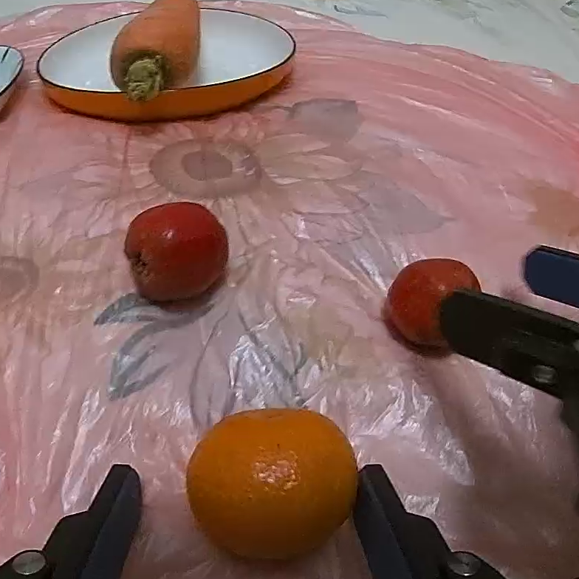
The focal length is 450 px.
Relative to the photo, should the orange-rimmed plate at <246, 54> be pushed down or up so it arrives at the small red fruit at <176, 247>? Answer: down
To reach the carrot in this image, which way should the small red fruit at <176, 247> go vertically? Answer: up
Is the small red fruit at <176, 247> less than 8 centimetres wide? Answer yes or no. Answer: Yes.
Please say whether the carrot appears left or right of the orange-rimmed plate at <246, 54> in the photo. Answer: left
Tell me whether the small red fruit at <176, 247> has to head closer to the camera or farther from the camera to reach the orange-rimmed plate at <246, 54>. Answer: farther
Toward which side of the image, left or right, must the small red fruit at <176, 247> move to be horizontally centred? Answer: right
